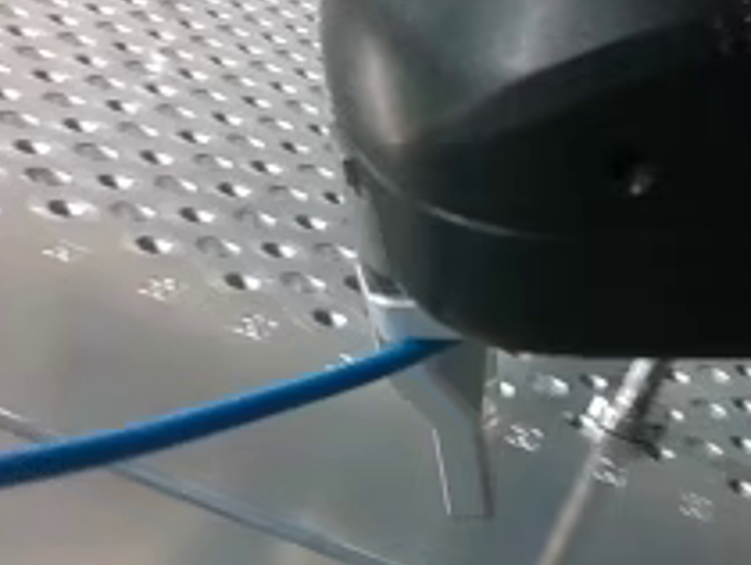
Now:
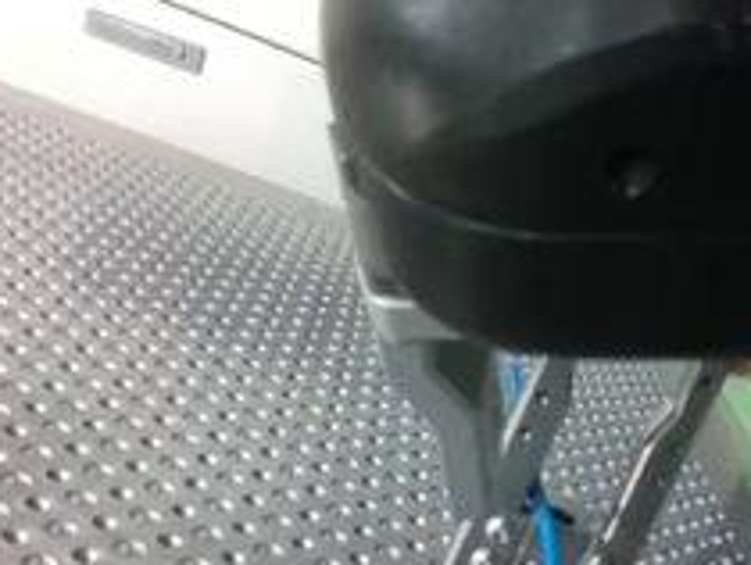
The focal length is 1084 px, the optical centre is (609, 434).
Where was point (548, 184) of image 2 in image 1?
on the gripper
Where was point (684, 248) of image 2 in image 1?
on the gripper
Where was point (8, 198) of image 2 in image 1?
out of view
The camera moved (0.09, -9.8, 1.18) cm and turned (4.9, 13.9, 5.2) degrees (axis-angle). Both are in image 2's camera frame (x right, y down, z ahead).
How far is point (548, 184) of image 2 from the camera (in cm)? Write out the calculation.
Match in image 1: it moves with the camera, so can't triangulate
Depth ~ 8.4 cm
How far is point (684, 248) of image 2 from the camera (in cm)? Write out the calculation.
Match in image 1: it moves with the camera, so can't triangulate
Depth ~ 8.8 cm
